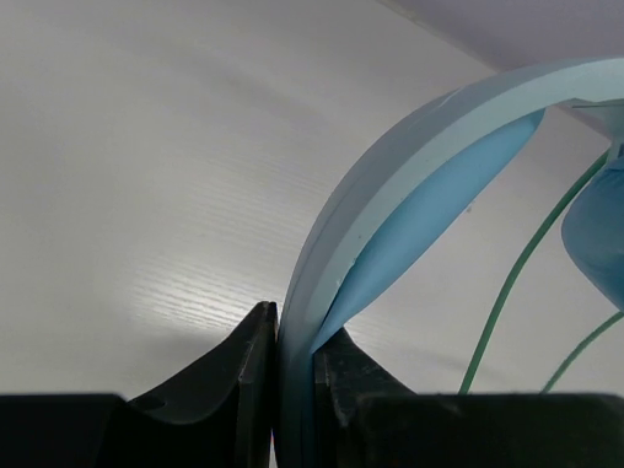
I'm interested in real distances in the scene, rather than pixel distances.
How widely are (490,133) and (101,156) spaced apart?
0.275 m

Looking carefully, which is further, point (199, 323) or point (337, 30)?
point (337, 30)

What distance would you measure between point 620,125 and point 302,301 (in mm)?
104

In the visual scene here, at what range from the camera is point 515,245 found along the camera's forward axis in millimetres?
473

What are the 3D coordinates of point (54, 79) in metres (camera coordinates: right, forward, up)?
(-0.169, 0.320, 0.102)

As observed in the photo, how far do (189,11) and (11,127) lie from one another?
0.543ft

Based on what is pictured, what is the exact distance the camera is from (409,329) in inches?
15.17

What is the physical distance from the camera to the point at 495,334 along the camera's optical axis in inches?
16.75

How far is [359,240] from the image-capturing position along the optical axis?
0.350 ft

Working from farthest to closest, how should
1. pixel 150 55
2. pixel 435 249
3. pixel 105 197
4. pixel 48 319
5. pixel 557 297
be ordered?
1. pixel 557 297
2. pixel 435 249
3. pixel 150 55
4. pixel 105 197
5. pixel 48 319

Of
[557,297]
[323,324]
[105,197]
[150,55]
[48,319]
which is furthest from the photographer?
[557,297]

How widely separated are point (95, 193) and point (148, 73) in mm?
102

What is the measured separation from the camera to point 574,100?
108 millimetres

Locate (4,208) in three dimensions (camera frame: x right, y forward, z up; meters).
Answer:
(-0.181, 0.282, 0.015)

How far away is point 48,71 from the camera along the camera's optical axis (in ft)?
1.048

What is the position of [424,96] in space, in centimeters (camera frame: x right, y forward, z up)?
(11.1, 47.9, 13.5)

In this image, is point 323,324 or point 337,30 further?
point 337,30

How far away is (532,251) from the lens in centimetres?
47.3

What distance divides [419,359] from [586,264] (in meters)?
0.228

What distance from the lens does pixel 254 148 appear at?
0.373 meters

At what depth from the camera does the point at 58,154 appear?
0.306 meters

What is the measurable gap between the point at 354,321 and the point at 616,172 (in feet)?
0.786

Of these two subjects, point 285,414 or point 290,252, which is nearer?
point 285,414
